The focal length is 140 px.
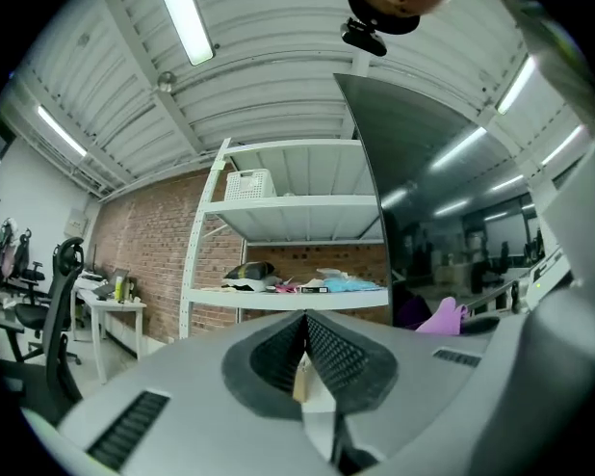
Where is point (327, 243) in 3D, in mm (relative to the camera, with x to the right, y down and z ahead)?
(253, 45, 1191)

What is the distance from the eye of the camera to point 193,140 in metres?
1.472

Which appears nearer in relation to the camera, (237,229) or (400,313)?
(400,313)

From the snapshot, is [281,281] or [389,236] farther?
[281,281]

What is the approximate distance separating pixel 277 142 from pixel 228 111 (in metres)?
1.252

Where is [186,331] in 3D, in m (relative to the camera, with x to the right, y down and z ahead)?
(-0.494, 0.416, 0.483)

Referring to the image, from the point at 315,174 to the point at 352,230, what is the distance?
51.0 cm

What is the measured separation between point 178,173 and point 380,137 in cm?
253.4

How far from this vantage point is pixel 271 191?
2.803 feet

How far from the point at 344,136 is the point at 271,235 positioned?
1.480 m

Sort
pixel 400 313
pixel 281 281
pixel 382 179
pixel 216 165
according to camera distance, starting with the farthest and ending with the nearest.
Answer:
1. pixel 281 281
2. pixel 216 165
3. pixel 382 179
4. pixel 400 313

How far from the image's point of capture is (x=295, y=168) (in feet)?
3.204

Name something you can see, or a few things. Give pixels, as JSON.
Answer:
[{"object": "cloth", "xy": [446, 317]}]

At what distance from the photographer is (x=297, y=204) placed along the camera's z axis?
618 mm

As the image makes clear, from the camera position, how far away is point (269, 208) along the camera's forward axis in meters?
0.636

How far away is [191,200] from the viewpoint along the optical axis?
59.54 inches

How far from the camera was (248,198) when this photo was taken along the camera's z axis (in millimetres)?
649

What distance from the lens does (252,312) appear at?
1.106 m
